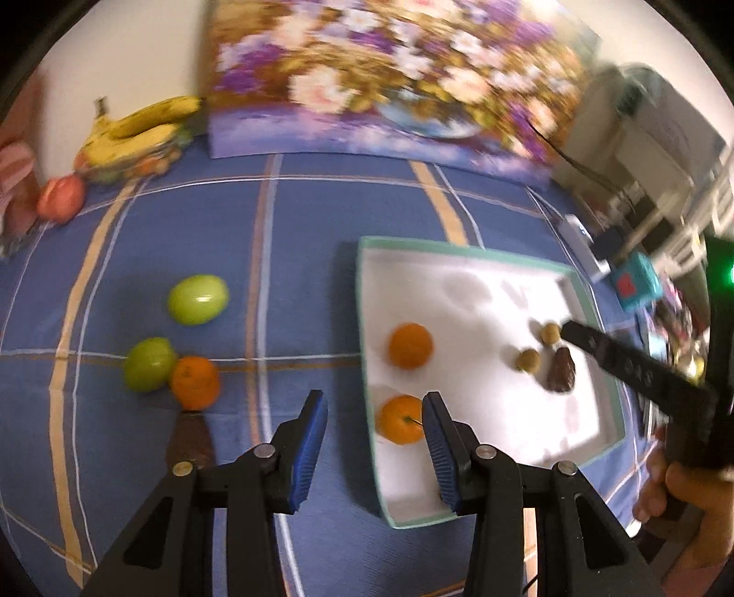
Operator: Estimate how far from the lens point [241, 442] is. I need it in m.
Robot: That's 0.173 metres.
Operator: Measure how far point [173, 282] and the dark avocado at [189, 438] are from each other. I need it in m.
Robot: Close to 0.146 metres.
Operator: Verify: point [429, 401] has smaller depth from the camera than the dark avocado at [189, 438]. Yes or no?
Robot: Yes.
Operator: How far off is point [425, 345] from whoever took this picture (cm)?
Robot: It's 20.3 centimetres away.
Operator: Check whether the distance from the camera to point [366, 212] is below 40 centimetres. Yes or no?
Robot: Yes.
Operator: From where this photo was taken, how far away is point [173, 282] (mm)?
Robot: I'd estimate 211 millimetres.
